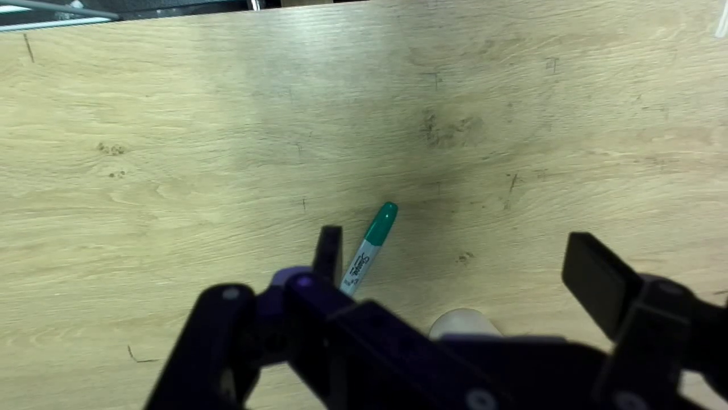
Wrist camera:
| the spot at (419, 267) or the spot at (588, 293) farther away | spot at (419, 267) |
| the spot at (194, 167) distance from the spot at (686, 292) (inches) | 17.4 |
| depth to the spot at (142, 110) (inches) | 16.9 |
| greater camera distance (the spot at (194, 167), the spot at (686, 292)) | spot at (194, 167) |
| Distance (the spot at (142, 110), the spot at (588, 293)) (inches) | 17.3 |
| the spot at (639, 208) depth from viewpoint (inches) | 20.4 |
